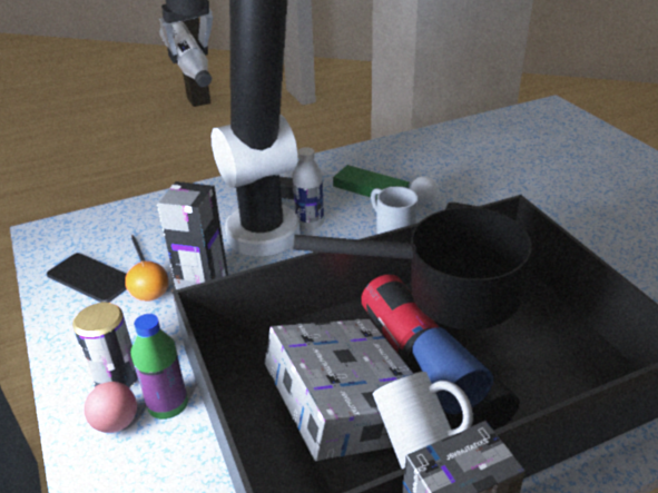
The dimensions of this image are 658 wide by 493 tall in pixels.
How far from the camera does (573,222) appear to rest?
4.114 ft

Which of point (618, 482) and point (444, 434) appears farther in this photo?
point (618, 482)

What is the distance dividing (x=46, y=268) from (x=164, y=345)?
17.83 inches

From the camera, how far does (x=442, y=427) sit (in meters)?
0.737

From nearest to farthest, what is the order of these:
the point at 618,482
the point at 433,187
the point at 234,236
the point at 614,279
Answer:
1. the point at 618,482
2. the point at 614,279
3. the point at 234,236
4. the point at 433,187

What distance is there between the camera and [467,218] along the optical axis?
100.3cm

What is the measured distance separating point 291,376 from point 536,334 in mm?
410

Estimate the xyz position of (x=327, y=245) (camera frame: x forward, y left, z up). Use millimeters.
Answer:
(914, 1, 2)

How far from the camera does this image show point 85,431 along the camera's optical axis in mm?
895

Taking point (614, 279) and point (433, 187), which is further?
point (433, 187)

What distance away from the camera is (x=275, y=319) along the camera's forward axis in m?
1.040

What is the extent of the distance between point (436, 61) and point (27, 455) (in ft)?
4.859

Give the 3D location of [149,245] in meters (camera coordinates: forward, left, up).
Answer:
(1.231, 0.331, 0.002)

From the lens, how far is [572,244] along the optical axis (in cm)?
101.1

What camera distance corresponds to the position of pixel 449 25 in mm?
1851

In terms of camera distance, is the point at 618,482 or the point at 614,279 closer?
the point at 618,482

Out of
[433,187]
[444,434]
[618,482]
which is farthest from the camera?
[433,187]

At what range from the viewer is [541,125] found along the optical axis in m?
1.587

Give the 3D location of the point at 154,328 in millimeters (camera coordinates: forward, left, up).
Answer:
(829, 218, -103)

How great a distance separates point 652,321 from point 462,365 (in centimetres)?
30.8

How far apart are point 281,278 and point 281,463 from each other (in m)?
0.277

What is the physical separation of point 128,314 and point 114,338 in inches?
7.66

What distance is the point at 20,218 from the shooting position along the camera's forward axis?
2.545m
